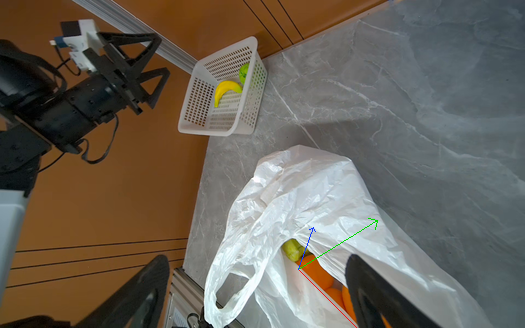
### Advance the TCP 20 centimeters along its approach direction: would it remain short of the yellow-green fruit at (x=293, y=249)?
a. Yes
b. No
b

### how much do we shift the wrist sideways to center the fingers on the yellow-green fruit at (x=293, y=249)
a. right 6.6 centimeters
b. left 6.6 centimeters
a

